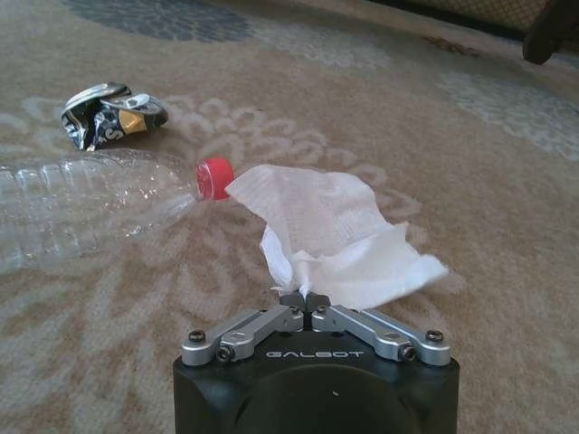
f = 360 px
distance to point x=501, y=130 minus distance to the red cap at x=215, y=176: 33.2 centimeters
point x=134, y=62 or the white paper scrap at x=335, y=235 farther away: point x=134, y=62
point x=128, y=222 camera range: 24.2 centimeters
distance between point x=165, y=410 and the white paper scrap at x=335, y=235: 14.8 centimeters
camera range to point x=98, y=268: 22.4 centimeters
